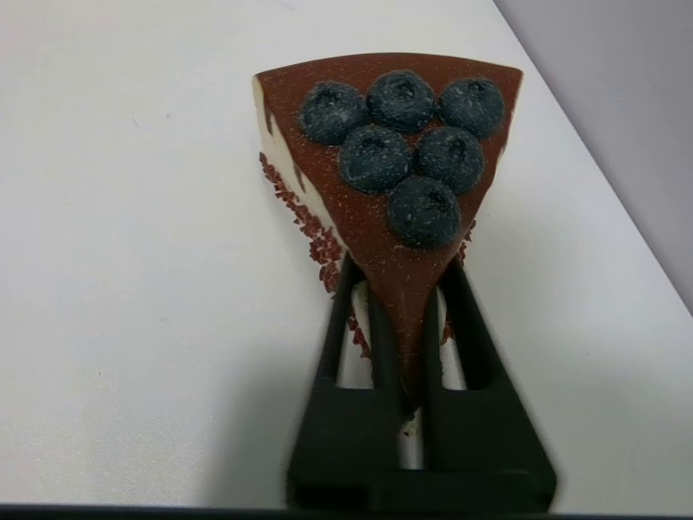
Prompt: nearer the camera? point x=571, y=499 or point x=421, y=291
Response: Point x=421, y=291 is nearer the lens.

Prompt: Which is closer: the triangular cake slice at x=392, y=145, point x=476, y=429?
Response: Point x=476, y=429.

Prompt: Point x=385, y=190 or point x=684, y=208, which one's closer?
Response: It looks like point x=385, y=190 is nearer.

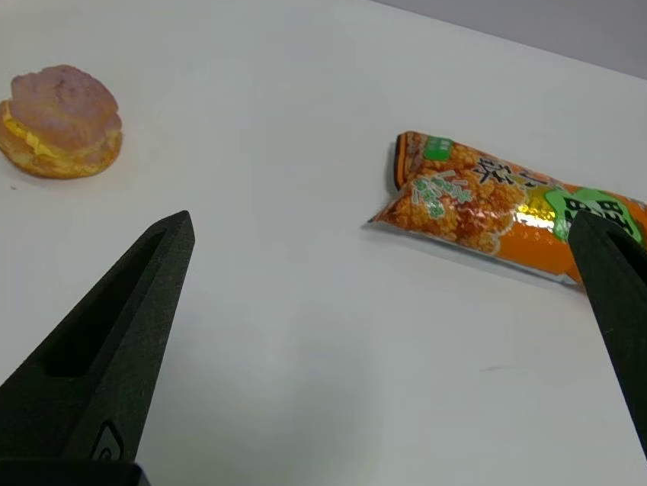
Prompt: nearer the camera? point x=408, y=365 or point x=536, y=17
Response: Point x=408, y=365 is nearer the lens.

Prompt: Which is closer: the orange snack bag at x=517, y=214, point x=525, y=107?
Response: The orange snack bag at x=517, y=214.

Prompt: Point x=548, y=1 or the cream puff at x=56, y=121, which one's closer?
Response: It looks like the cream puff at x=56, y=121 is nearer.

